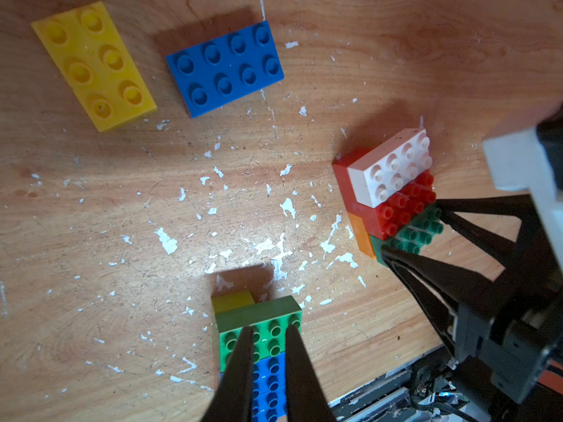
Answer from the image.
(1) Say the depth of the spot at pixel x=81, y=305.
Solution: Roughly 0.151m
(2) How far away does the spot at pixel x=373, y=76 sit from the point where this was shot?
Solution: Roughly 0.203m
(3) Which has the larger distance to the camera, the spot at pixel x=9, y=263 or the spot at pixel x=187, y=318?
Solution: The spot at pixel x=187, y=318
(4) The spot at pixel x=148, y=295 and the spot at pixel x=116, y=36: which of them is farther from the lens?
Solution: The spot at pixel x=148, y=295
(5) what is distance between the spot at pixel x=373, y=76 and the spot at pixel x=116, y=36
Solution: Roughly 0.185m
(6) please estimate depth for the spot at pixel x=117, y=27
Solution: Roughly 0.123m
